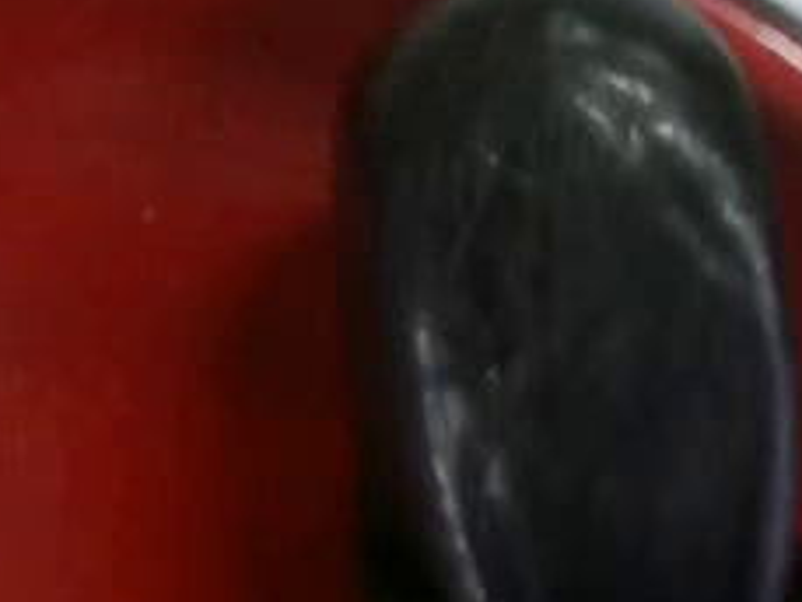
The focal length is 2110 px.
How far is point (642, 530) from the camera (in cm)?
15.8
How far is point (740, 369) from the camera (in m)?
0.160
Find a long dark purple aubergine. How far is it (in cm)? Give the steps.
Position in the image: (569, 341)
Opposite edges: (370, 478), (792, 442)
Apparent size = √((792 − 370)² + (478 − 442)²) = 424 px
Actual size ≈ 3.2 cm
Depth = focal length × actual size ÷ apparent size = 2110 × 3.2 ÷ 424 = 15.9 cm
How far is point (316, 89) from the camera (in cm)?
24.6
